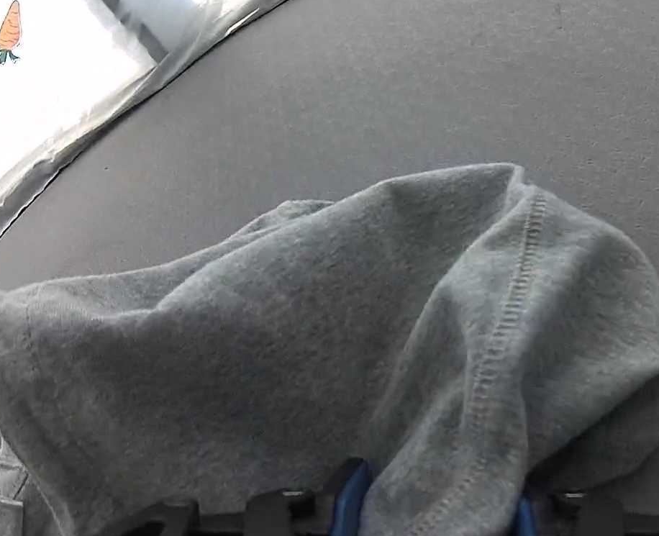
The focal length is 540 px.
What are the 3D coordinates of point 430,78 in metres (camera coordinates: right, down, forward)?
(0.052, -0.106, 0.280)

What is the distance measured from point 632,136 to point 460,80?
10.1 centimetres

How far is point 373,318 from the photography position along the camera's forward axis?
139 millimetres

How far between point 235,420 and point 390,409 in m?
0.041

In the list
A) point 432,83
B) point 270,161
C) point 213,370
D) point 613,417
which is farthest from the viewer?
point 270,161

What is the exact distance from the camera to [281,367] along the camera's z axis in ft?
0.447

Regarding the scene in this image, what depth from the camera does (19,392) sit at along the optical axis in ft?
0.421

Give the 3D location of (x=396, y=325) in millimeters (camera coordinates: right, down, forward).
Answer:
(18, 15, 139)

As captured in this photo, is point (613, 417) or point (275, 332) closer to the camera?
point (613, 417)

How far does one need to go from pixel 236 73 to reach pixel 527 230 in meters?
0.341

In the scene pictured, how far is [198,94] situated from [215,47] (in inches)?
3.04

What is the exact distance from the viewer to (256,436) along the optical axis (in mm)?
136

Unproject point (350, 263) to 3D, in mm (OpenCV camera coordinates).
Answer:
(6, -1, 141)

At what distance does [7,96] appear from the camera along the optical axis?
46.8 centimetres

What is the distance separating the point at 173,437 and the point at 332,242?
0.219 feet

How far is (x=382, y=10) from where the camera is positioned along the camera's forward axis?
352 mm

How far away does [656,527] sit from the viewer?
0.072 meters

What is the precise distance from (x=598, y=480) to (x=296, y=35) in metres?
0.374

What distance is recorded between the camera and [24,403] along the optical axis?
0.128 metres

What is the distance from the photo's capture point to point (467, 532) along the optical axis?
0.300 ft

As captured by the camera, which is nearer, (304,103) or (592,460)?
(592,460)

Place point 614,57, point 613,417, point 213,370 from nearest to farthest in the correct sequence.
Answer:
point 613,417 < point 213,370 < point 614,57

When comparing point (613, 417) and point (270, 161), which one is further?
point (270, 161)
